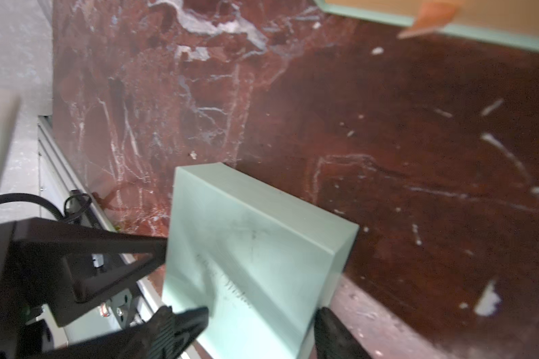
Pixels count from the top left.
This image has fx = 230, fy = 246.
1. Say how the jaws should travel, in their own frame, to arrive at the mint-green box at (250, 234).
right 0.4 centimetres / up 2.5 centimetres / forward 1.8 centimetres
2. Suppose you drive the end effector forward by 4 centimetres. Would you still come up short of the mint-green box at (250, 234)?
no
